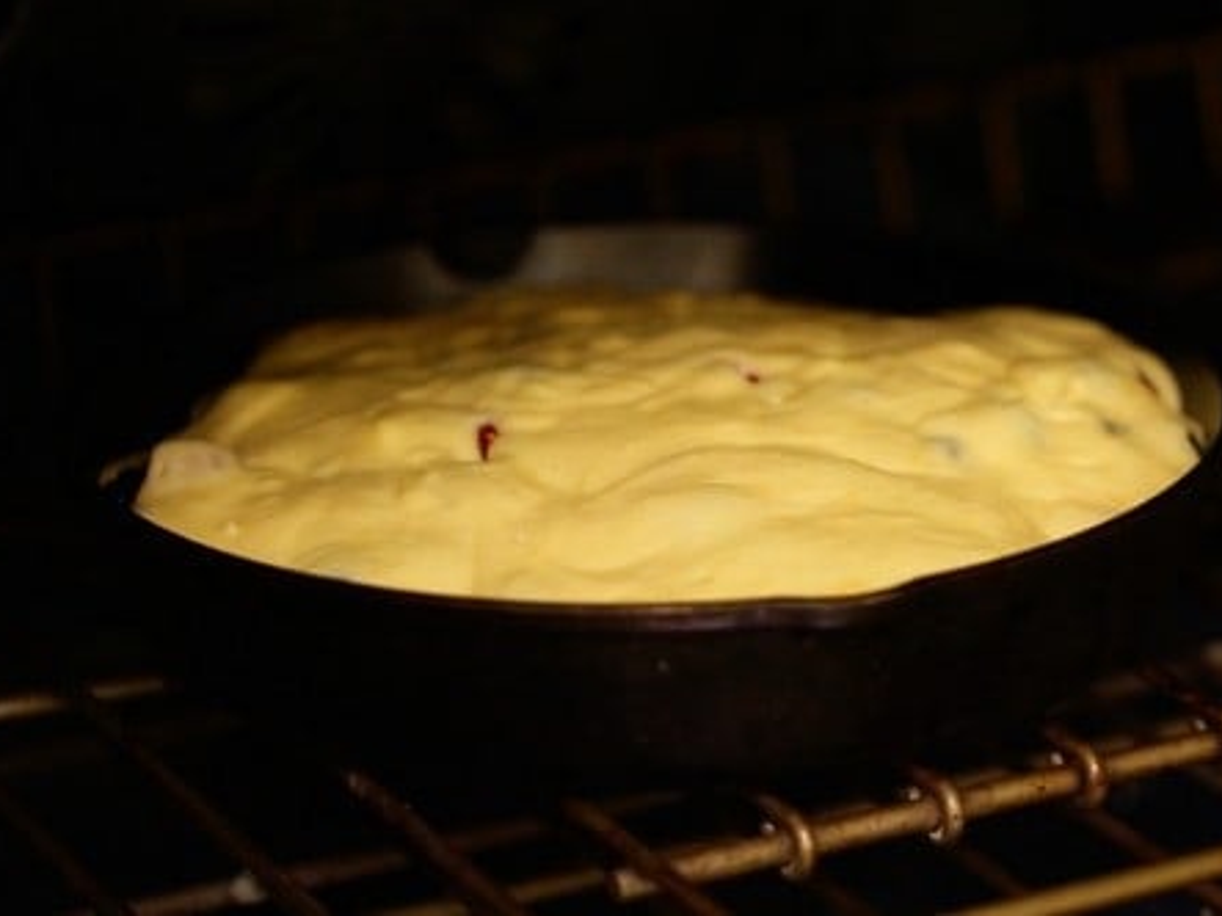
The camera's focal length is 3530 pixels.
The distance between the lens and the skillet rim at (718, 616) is 79cm.
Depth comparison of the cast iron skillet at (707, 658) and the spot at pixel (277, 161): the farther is the spot at pixel (277, 161).
